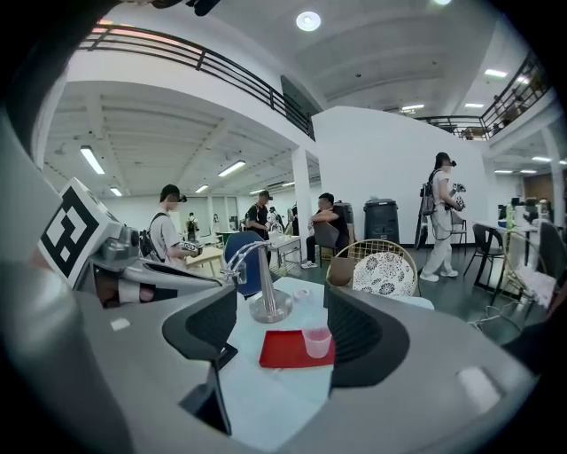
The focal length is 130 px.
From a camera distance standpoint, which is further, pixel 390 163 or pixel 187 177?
pixel 187 177

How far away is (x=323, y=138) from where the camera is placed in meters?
2.966

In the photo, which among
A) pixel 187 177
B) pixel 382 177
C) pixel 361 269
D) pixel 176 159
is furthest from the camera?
pixel 187 177

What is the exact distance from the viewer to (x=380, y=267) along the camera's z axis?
707 mm

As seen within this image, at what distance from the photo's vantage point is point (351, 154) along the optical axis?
261.5 cm

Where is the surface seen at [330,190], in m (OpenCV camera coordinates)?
(1.119, -0.798, 3.015)

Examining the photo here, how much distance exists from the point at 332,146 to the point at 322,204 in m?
2.017

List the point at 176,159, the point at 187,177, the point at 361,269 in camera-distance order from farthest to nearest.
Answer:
the point at 187,177, the point at 176,159, the point at 361,269

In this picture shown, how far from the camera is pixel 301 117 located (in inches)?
119.35

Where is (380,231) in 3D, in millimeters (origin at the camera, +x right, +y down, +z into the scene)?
(1586, 127, 1891)

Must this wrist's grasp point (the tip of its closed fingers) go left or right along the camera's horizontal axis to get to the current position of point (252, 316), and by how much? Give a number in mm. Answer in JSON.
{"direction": "left", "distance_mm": 93}

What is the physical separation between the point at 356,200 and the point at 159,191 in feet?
21.887

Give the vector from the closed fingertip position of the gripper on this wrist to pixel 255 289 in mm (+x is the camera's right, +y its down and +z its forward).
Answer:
(-215, 487, 924)

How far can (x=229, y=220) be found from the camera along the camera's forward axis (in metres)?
5.327

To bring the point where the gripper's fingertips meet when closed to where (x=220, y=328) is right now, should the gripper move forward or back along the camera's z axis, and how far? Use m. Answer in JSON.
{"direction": "back", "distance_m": 0.039}

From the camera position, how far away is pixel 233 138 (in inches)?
92.22

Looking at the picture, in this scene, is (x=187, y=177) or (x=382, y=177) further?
(x=187, y=177)

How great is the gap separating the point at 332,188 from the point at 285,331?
312.0 cm

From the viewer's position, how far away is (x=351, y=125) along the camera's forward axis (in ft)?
8.183

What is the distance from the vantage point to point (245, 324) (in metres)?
0.347

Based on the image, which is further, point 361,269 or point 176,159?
point 176,159

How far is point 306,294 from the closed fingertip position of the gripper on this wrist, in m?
0.379

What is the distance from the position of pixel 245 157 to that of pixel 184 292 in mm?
3780

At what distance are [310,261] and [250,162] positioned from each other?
319.7cm

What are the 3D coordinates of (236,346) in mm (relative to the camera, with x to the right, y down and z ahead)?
(-118, 316, 266)

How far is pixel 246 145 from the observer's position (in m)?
2.723

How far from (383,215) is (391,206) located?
19.8 centimetres
